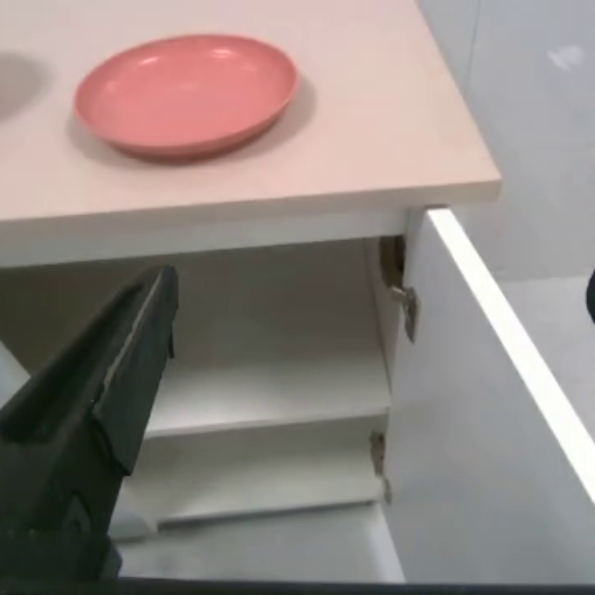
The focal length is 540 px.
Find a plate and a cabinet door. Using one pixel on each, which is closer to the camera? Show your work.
Plate: pixel (185, 95), depth ≈ 43.3 cm
Cabinet door: pixel (539, 412), depth ≈ 27.9 cm
Depths: 27.9 < 43.3
Closer to the camera: cabinet door
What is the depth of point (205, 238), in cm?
38.3
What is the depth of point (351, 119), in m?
0.411
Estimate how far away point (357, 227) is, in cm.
40.4
